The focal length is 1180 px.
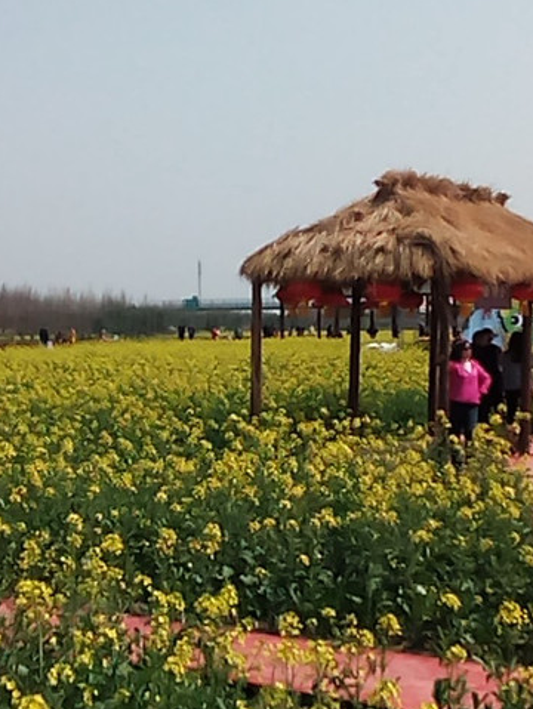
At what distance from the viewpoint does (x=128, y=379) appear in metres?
18.2

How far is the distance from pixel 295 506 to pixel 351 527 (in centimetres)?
73

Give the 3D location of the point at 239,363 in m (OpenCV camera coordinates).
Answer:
(-0.53, 0.19, 22.92)

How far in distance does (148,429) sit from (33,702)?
8747mm

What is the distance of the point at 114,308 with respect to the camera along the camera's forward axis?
74.8m

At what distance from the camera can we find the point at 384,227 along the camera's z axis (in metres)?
12.9

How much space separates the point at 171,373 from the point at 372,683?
1459 cm

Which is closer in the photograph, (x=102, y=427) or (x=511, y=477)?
(x=511, y=477)

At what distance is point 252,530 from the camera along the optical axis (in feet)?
22.6

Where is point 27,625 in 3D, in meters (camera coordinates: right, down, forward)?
(-1.03, 1.17, 4.97)

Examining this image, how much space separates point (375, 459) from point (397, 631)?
14.0 ft

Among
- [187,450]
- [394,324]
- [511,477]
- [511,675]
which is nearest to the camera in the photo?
[511,675]

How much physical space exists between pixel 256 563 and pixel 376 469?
5.68ft

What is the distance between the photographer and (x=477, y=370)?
11.4m

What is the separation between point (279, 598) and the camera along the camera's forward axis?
642 cm

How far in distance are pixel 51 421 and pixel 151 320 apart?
187 ft

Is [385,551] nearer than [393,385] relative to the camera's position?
Yes

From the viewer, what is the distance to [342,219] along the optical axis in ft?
45.0

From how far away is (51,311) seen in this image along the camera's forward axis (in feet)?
251

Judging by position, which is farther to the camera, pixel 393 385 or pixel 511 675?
pixel 393 385

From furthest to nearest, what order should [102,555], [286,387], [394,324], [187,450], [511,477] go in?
[394,324]
[286,387]
[187,450]
[511,477]
[102,555]

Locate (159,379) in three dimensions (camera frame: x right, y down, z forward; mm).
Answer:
(-1644, 395, 18026)

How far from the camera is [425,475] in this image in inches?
312
